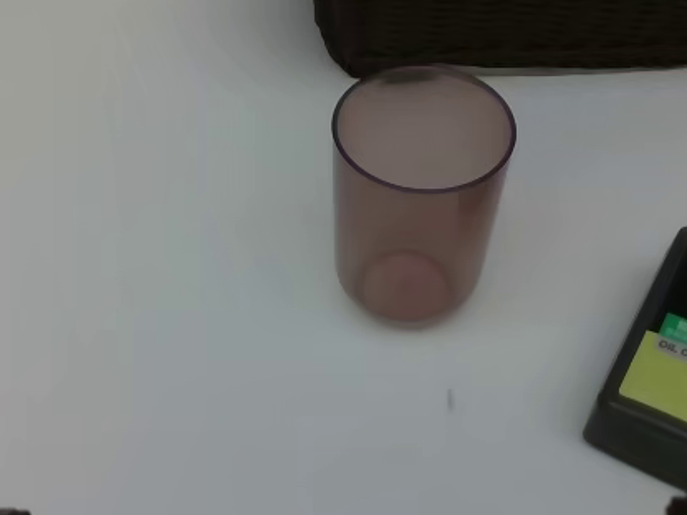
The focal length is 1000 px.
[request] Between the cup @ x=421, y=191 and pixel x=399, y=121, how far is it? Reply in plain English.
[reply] My estimate is 0.059 meters.
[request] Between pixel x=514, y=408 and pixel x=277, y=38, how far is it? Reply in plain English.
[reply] My estimate is 0.266 meters.
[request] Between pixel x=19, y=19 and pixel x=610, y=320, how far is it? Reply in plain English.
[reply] My estimate is 0.374 meters.
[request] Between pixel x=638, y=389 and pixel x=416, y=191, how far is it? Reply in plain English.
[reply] My estimate is 0.117 meters.
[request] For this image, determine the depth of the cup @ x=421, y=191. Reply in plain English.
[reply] 0.365 meters from the camera.
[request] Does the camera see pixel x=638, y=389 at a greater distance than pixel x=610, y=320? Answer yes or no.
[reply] No.
